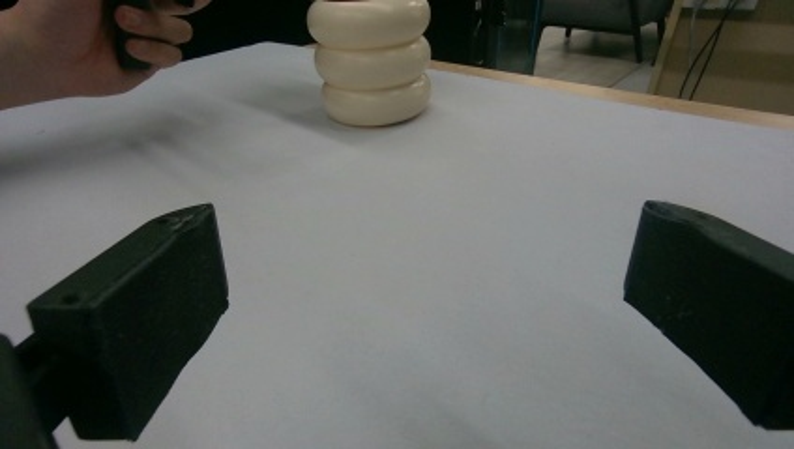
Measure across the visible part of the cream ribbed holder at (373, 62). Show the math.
Real span: about 9.5 cm
Opposite edges: (315, 63), (427, 63)
Apparent span = 427 - 315 = 112 px
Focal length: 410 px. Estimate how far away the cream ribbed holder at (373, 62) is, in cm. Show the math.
Depth = focal length * real span / apparent span = 410 * 9.5 / 112 = 34.8 cm
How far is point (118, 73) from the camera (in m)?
0.325
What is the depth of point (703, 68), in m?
1.189
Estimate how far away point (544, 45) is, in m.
3.432
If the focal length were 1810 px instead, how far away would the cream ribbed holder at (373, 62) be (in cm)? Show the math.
Depth = focal length * real span / apparent span = 1810 * 9.5 / 112 = 153.5 cm
